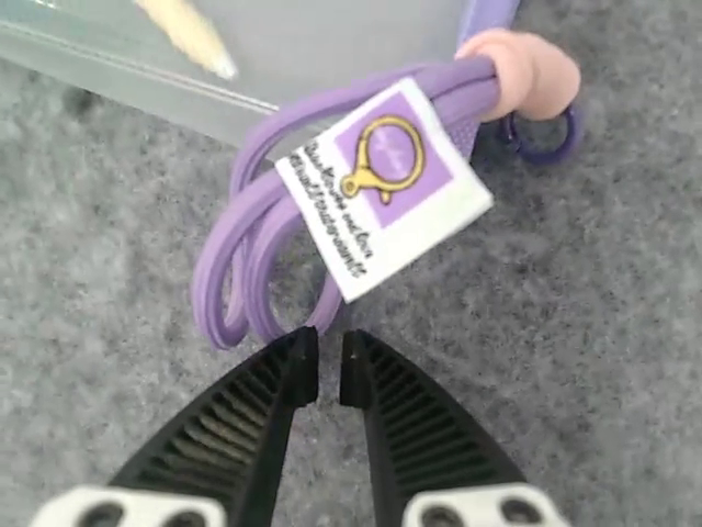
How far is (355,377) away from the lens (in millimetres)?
117

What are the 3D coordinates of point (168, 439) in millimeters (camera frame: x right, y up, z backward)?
(-34, -31, -87)

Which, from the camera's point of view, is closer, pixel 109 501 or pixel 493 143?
pixel 109 501

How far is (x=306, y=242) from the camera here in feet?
0.460

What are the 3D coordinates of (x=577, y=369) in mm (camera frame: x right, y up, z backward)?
(58, -28, -134)

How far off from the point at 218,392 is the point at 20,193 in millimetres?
90

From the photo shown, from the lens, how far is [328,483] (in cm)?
12.9

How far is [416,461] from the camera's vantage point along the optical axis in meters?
0.088

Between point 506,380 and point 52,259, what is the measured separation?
0.129 meters

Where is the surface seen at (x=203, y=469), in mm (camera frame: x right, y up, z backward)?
(-26, -34, -81)

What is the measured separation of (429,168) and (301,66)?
69mm

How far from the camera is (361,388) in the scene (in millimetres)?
114

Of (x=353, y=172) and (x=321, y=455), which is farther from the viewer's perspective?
(x=321, y=455)

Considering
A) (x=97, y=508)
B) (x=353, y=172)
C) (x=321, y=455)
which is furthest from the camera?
(x=321, y=455)

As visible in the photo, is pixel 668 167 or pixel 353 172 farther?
pixel 668 167

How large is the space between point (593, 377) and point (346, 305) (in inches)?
2.73

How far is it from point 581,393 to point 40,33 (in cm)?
18.7

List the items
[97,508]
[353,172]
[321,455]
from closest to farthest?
[97,508] → [353,172] → [321,455]

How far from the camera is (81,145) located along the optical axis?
142mm

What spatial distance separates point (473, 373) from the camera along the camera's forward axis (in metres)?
0.133

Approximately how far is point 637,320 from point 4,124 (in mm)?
186

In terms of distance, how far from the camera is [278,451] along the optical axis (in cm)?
9.3

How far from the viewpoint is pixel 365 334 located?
0.129 m
